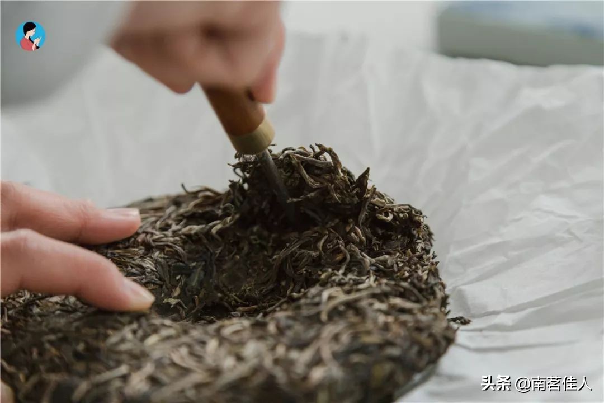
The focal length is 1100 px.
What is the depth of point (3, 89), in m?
0.350
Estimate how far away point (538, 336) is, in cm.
45.1
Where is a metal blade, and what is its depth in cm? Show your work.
Location: (277, 183)
Endpoints: (262, 151), (294, 221)
Apparent span = sqrt((294 - 262)**2 + (221 - 151)**2) = 77 px
Physical span ~ 3.3 cm
Distance = focal length * physical span / apparent span = 1100 * 3.3 / 77 = 47.1 cm
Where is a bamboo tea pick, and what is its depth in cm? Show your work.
Location: (249, 135)
Endpoints: (223, 89), (294, 221)
Apparent span = sqrt((294 - 223)**2 + (221 - 89)**2) = 150 px
Physical span ~ 5.8 cm
Distance = focal length * physical span / apparent span = 1100 * 5.8 / 150 = 42.5 cm
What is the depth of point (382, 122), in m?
0.617
